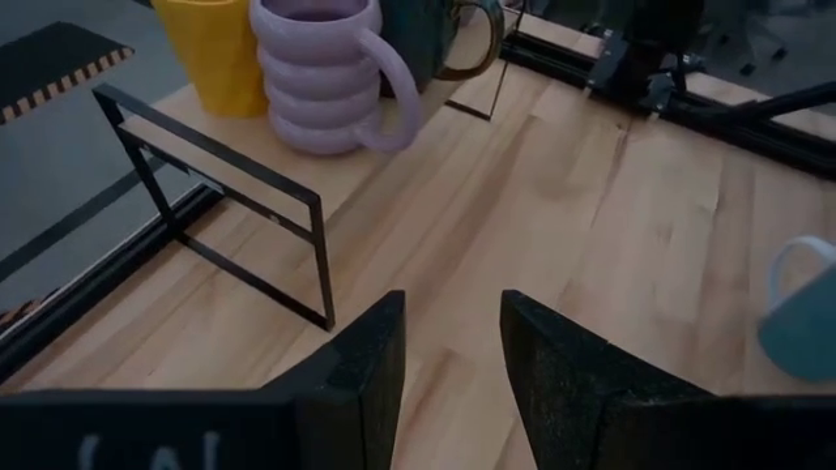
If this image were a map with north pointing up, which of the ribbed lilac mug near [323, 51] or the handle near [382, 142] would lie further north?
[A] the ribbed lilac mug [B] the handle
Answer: [A] the ribbed lilac mug
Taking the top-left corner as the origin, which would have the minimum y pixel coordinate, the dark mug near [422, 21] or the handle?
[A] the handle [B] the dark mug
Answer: [B] the dark mug
